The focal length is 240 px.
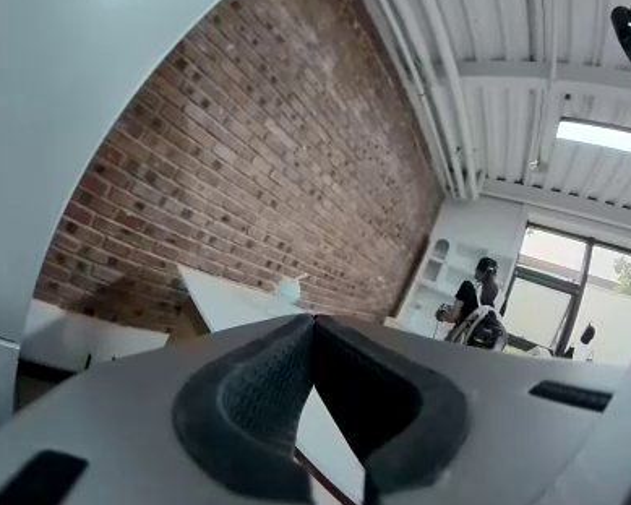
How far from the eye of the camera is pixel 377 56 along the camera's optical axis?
4.271 ft

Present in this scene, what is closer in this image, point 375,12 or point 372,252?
point 375,12

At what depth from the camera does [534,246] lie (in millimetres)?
2698

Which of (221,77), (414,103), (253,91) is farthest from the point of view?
(414,103)

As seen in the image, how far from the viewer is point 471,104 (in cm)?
184.9

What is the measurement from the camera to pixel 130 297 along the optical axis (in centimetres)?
89.0

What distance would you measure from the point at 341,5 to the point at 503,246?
3.087 meters

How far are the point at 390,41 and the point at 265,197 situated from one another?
150.3cm

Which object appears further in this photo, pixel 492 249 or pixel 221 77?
pixel 492 249

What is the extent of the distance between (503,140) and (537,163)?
2.011 ft

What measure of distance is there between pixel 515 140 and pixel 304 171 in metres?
2.386

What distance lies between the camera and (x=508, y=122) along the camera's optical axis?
5.943 feet

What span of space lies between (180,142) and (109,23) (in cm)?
69.7

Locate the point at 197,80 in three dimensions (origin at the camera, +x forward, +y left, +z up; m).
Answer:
(0.714, 0.454, 0.628)

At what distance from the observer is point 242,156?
99.1cm

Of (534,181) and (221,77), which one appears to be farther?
(534,181)

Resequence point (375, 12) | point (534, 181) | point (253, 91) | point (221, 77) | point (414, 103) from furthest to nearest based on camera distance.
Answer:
point (534, 181), point (414, 103), point (375, 12), point (253, 91), point (221, 77)

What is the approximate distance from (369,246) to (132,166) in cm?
176.5

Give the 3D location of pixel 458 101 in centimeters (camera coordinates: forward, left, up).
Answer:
(149.1, -112.2, 110.4)

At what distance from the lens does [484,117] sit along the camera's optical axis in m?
1.919

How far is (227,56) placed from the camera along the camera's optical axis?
0.740 m

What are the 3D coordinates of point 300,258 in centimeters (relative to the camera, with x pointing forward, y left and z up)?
(151.9, 8.9, -4.2)

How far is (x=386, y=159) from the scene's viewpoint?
1.808 metres
